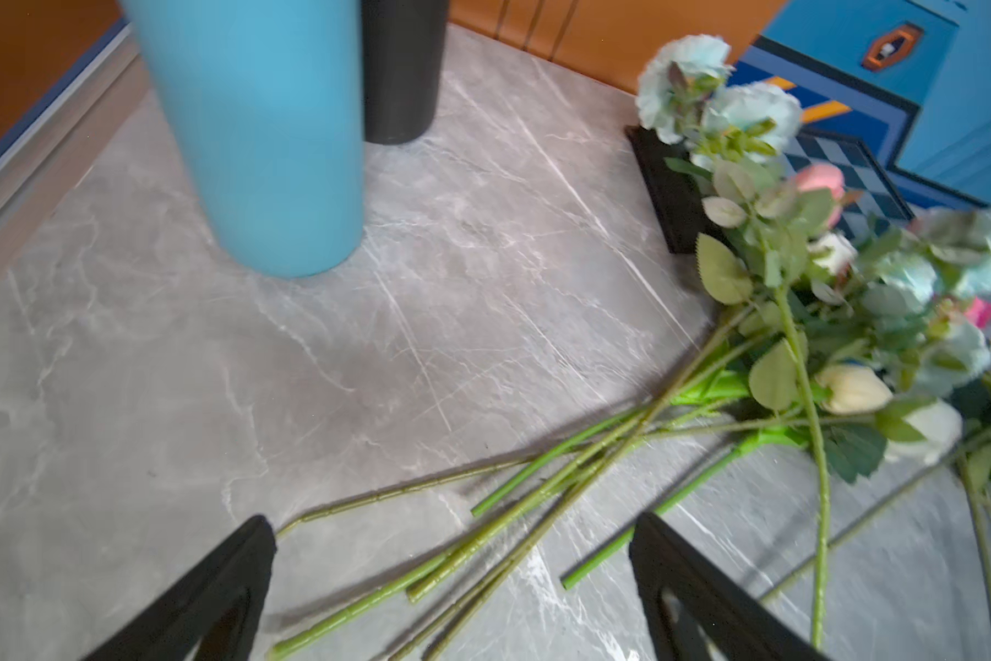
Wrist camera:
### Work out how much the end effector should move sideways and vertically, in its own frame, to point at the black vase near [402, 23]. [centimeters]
Left by 3.5 cm / up by 14.3 cm

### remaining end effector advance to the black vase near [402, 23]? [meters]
0.237 m

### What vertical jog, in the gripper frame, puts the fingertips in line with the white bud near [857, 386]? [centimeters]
Down by 6.9 cm

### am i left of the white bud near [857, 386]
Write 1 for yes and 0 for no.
1

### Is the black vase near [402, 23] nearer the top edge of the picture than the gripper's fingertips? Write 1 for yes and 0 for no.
1

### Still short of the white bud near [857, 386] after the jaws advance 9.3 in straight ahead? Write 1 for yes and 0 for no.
0

